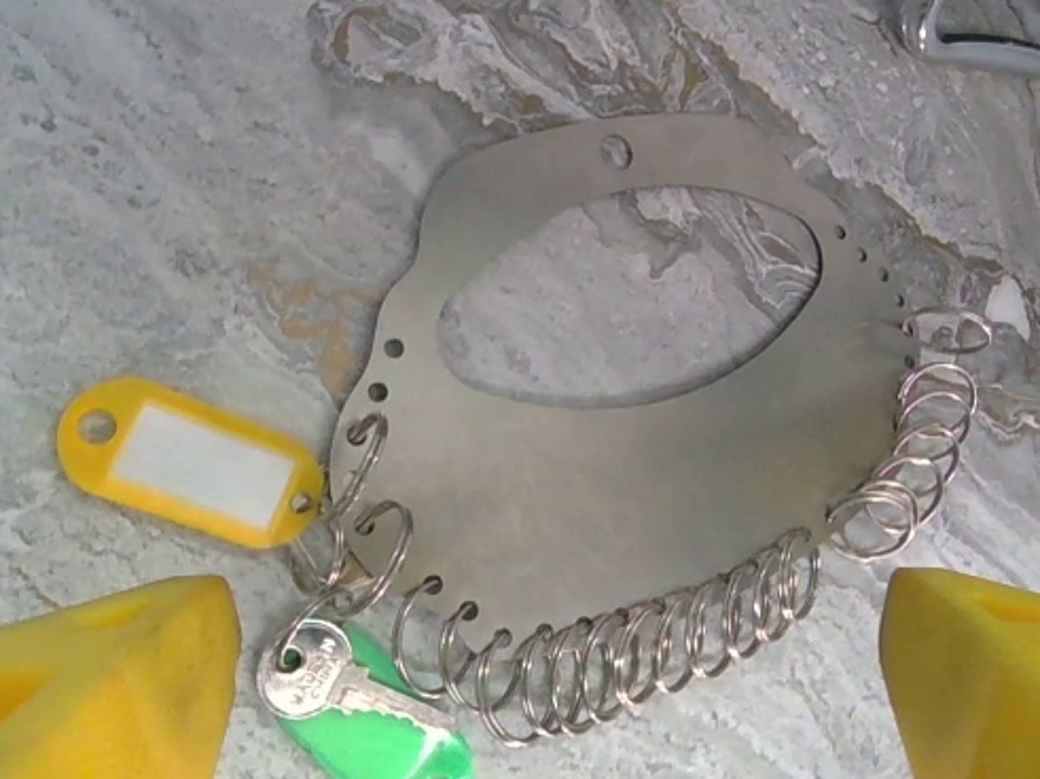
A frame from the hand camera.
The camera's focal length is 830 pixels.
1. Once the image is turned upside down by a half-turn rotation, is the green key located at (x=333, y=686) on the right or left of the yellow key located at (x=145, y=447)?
left
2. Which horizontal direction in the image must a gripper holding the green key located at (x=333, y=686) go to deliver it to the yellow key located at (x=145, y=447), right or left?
left
